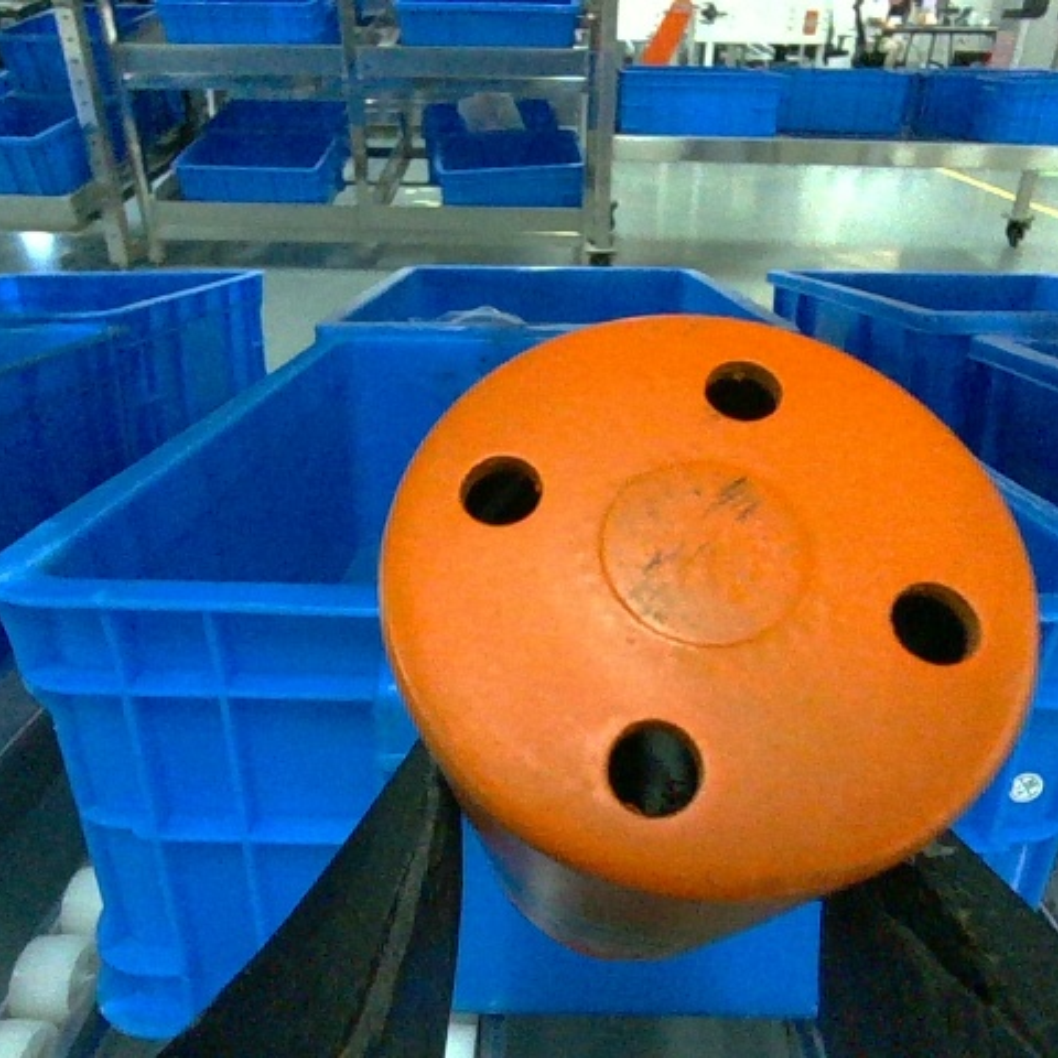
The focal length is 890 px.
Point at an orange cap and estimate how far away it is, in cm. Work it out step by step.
Position in the image: (710, 609)
Edge pixels: (431, 748), (983, 472)
Apparent size = sqrt((983 - 431)^2 + (748 - 472)^2) = 617 px
True size: about 4.6 cm
Depth = focal length * true size / apparent size = 890 * 4.6 / 617 = 6.6 cm
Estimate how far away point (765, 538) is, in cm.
6.3
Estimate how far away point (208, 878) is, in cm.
26.3
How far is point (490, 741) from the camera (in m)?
0.06
